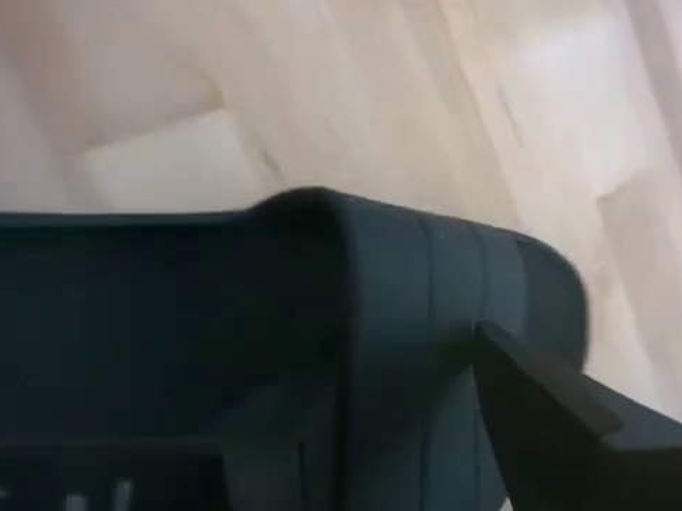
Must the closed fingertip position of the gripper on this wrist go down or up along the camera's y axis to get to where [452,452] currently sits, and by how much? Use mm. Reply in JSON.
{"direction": "down", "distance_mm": 27}

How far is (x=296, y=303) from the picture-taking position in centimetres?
11.5

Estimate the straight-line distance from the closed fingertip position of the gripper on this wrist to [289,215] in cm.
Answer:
4.3

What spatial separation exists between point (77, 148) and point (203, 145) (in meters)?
0.03

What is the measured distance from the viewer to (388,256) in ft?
0.31

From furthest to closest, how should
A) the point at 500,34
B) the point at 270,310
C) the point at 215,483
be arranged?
1. the point at 500,34
2. the point at 270,310
3. the point at 215,483

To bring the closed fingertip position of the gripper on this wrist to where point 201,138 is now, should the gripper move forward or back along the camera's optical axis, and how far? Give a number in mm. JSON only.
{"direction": "forward", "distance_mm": 31}

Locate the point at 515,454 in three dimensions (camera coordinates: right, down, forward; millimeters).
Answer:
(32, 36, 81)

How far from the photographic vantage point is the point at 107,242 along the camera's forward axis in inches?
4.47

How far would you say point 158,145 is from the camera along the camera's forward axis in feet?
0.44

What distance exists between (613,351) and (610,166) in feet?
0.28

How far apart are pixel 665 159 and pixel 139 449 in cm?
26.8

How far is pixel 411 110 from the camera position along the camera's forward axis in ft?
0.54

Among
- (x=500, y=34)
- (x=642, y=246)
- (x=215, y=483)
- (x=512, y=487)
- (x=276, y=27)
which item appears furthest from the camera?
(x=642, y=246)

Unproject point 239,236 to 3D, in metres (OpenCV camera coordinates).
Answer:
(-0.026, -0.005, 0.120)

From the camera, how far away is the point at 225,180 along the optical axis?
0.14 metres

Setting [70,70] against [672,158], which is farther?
[672,158]

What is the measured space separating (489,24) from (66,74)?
0.492 feet

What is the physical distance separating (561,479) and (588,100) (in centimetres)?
19.0

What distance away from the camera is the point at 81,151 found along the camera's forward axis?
0.419ft

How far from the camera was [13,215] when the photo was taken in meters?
0.11

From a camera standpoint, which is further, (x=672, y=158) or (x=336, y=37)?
(x=672, y=158)

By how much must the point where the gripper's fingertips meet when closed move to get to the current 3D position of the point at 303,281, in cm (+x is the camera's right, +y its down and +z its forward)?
(-2.8, -1.2, 0.6)

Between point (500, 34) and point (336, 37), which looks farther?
point (500, 34)

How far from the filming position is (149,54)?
134 mm

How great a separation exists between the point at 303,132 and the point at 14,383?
101mm

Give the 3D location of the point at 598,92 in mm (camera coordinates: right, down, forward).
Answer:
(120, -76, 203)
